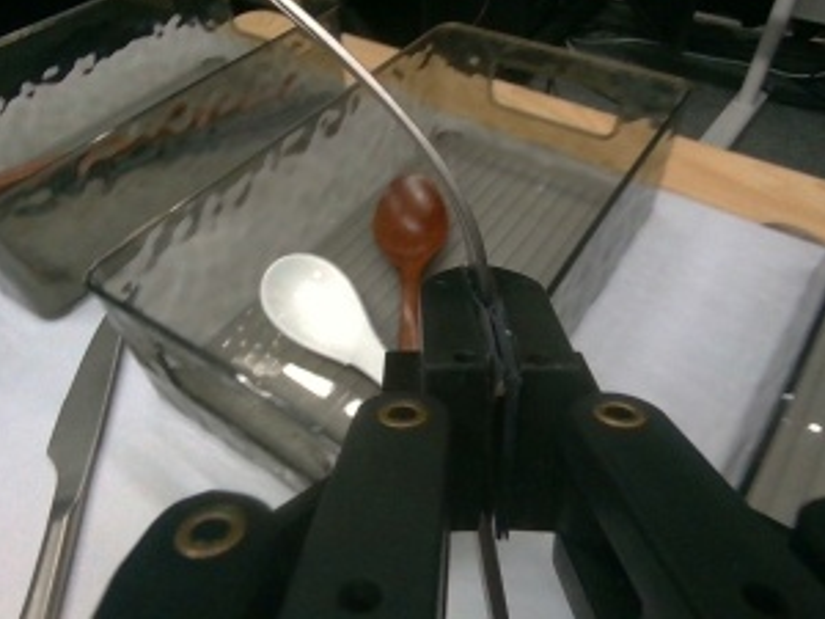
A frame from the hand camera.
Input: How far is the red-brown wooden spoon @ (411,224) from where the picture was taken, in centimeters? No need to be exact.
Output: 32 centimeters
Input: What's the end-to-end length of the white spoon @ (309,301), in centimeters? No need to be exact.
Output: 6 centimeters
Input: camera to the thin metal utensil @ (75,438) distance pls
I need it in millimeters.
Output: 256 millimeters
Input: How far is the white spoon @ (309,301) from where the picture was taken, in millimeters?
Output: 288 millimeters
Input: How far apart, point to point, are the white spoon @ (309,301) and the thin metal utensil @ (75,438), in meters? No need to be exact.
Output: 0.12 meters
